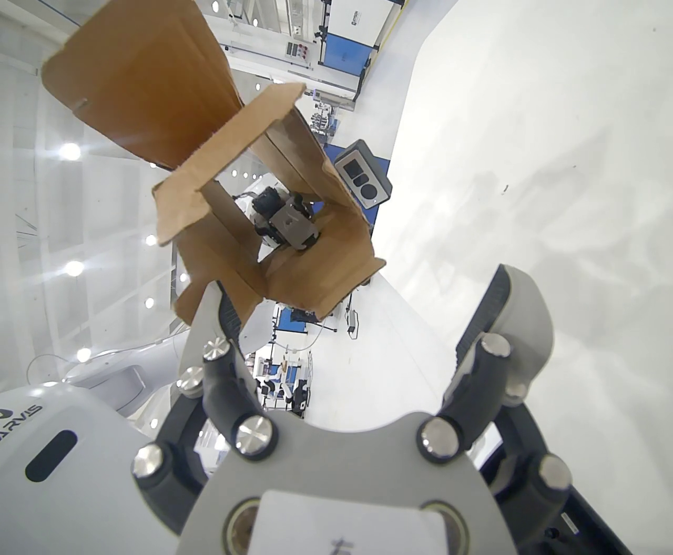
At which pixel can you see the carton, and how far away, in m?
(305, 279), 0.157 m

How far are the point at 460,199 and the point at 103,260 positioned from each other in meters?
5.684

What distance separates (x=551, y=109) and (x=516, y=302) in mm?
289

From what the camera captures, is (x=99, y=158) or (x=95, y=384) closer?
(x=95, y=384)

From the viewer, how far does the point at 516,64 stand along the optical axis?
309 millimetres

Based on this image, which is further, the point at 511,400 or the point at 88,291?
the point at 88,291

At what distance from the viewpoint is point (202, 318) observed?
0.101 m

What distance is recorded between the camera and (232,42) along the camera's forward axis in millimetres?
4223

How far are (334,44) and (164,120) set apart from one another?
5926mm

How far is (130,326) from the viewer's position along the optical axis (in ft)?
15.728

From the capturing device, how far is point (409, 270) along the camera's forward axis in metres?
0.478

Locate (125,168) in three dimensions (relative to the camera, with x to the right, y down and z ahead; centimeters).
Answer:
(-383.6, -175.3, 416.6)

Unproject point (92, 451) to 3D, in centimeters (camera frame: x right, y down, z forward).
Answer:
(-31.2, 22.3, 27.9)

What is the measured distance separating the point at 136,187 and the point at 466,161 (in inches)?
231.83

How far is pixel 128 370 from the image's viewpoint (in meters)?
0.439

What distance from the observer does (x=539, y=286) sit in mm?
230

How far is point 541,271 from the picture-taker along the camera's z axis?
0.756 ft

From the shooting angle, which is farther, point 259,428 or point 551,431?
point 551,431
